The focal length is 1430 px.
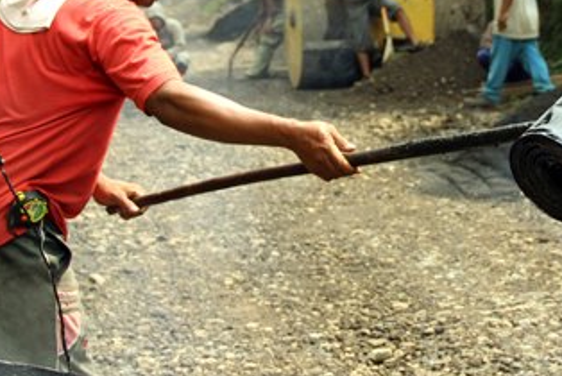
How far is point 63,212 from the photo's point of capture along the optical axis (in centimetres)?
376

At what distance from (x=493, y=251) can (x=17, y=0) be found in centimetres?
460

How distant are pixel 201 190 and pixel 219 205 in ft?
17.9

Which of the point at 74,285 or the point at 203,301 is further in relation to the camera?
the point at 203,301

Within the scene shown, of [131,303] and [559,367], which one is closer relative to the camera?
[559,367]

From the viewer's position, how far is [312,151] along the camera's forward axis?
3.43 meters

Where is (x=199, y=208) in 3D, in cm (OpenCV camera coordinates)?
(-53, 13, 946)

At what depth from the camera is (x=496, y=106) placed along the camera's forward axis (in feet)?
42.5

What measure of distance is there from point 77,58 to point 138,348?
2955 mm

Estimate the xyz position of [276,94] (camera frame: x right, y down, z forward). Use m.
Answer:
(-0.05, -1.03, 15.70)

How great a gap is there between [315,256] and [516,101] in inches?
215

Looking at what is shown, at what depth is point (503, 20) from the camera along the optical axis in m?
12.2

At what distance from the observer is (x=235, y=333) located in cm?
646

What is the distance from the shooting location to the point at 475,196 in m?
9.47

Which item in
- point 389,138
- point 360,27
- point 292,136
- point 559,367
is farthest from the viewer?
point 360,27

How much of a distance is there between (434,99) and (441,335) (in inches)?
320

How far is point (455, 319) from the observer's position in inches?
252

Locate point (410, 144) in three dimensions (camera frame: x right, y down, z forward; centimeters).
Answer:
(32, -11, 353)

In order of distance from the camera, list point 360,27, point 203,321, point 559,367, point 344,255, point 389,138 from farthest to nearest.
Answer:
1. point 360,27
2. point 389,138
3. point 344,255
4. point 203,321
5. point 559,367

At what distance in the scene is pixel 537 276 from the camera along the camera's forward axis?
23.3ft

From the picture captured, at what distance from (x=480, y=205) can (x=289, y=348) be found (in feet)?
10.7

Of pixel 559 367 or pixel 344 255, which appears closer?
pixel 559 367

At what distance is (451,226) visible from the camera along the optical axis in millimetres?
8528
